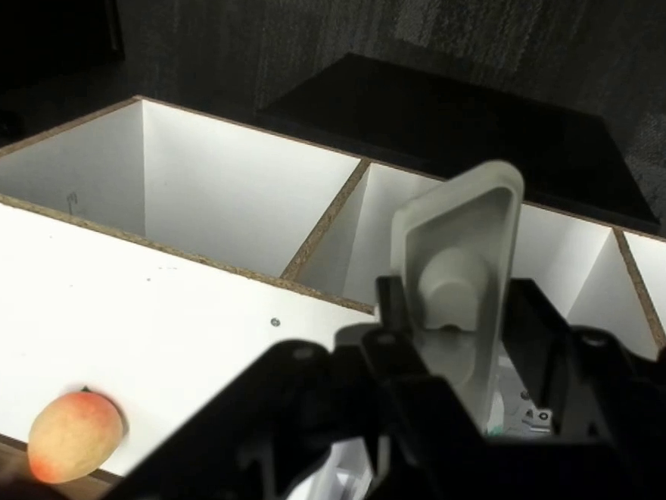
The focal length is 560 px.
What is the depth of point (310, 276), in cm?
48.6
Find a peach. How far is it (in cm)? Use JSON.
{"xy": [79, 426], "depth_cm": 47.6}
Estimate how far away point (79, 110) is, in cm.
129.5
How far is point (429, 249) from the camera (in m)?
0.165
